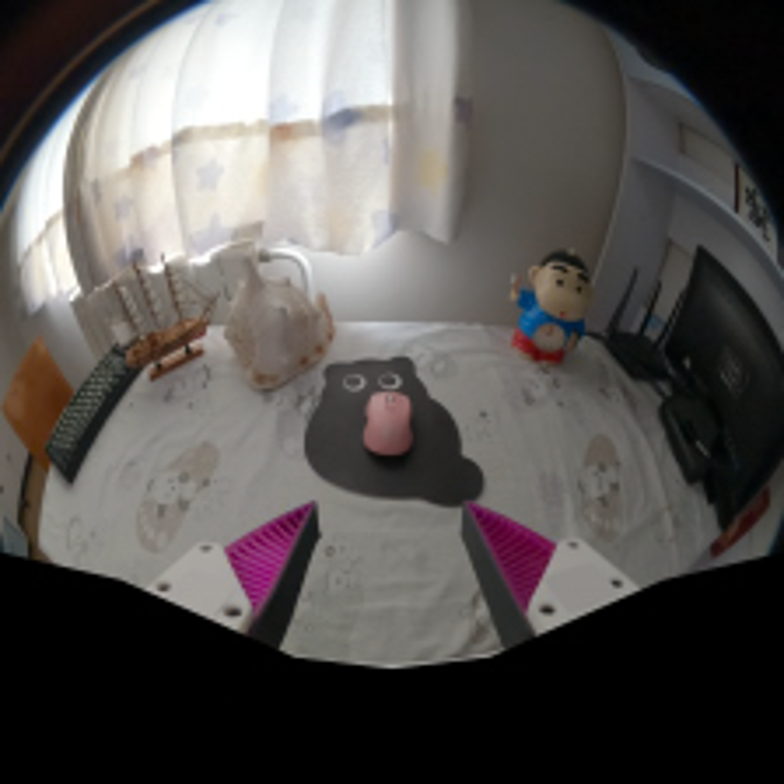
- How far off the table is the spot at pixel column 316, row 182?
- 25.8cm
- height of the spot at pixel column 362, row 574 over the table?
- 0.0cm
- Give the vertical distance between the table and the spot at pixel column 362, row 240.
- 13.8cm
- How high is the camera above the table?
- 36.4cm
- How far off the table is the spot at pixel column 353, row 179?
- 27.1cm
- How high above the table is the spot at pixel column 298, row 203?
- 21.1cm
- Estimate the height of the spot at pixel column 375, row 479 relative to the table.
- 0.0cm
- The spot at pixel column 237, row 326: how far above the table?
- 8.6cm
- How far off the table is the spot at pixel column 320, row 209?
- 19.4cm
